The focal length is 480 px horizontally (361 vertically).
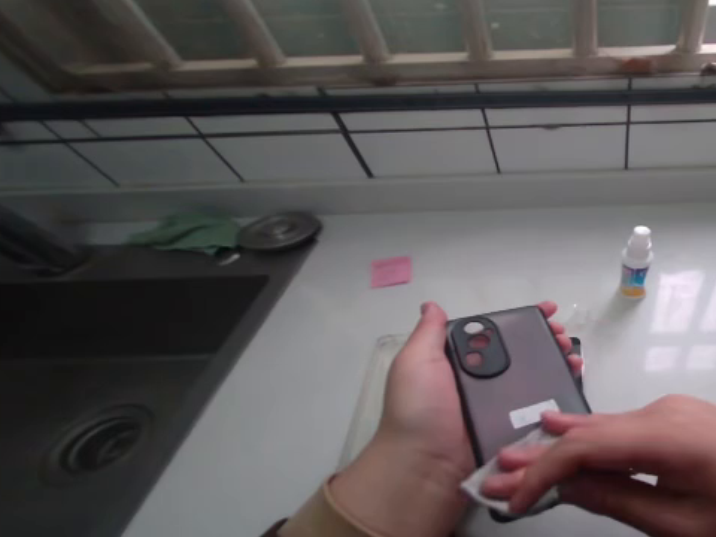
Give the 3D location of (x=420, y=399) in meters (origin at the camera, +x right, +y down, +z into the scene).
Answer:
(0.035, 0.101, 0.298)

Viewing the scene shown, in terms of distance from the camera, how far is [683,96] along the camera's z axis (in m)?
0.379

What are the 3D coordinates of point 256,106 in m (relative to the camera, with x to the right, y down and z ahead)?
(-0.093, -0.217, 0.564)

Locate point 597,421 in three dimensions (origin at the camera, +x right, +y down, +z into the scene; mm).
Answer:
(105, 99, 210)

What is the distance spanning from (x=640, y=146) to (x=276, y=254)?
0.454 m

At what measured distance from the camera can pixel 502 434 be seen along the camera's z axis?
27.9 centimetres

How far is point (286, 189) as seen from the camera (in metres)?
0.669

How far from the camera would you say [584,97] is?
0.420 meters

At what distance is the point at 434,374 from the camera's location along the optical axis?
12.09 inches

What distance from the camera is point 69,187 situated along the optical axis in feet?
2.529

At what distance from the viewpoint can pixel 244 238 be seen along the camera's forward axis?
26.00 inches

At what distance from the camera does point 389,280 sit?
556 mm

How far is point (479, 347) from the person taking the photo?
32.8 cm
